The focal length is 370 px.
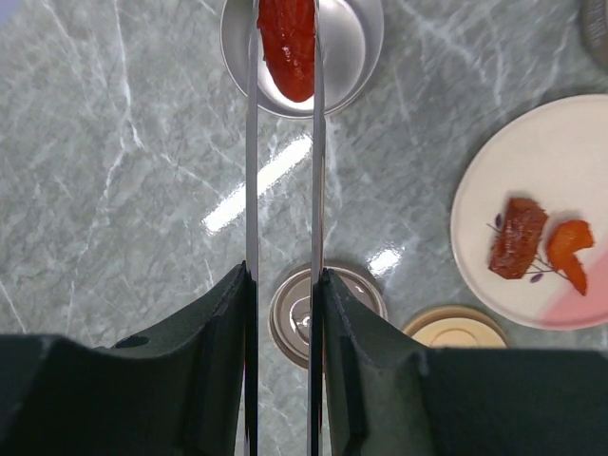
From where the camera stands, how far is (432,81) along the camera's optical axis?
0.317m

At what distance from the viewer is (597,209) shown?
1.061 feet

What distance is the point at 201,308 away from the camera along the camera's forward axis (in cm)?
9.8

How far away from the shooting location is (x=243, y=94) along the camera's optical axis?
333 millimetres

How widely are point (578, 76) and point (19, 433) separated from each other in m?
0.402

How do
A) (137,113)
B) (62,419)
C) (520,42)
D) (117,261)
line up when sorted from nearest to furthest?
(62,419), (520,42), (137,113), (117,261)

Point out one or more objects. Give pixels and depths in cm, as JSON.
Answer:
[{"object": "red sausage", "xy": [290, 43], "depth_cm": 14.0}]

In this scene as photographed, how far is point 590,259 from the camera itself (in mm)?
335

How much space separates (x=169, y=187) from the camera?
1.185 ft

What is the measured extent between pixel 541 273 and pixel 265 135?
286 mm

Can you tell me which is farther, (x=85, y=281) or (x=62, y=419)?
(x=85, y=281)

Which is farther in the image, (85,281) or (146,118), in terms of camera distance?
(85,281)

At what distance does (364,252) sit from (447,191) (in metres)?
0.095

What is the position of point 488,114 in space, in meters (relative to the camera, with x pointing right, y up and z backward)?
(0.161, 0.100, -0.320)

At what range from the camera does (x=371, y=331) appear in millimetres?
84

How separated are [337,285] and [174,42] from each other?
305 mm

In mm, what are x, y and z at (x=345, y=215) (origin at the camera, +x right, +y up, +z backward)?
(40, 14, -353)

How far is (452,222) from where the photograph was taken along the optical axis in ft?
1.085
